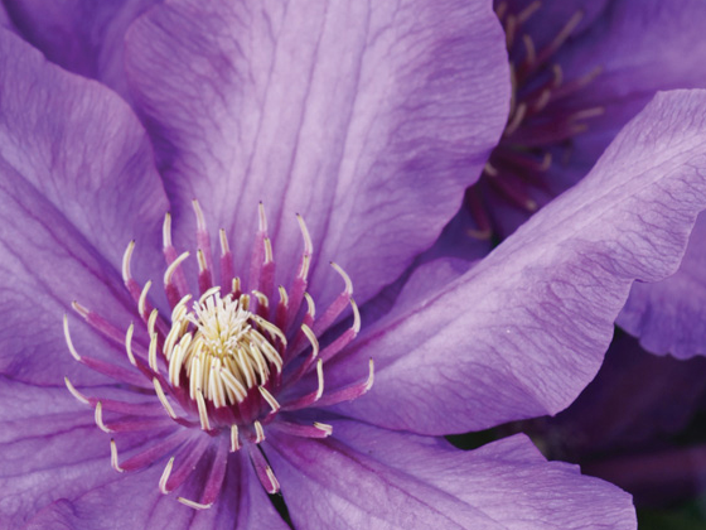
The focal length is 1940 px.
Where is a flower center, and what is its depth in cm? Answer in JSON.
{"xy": [217, 362], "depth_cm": 24.5}
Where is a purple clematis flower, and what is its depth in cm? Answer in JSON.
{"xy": [193, 353], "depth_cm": 24.7}
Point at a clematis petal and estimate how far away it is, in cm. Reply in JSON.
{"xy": [332, 35], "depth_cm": 24.7}
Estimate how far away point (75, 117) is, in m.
0.250
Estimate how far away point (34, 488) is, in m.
0.245
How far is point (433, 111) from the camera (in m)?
0.245
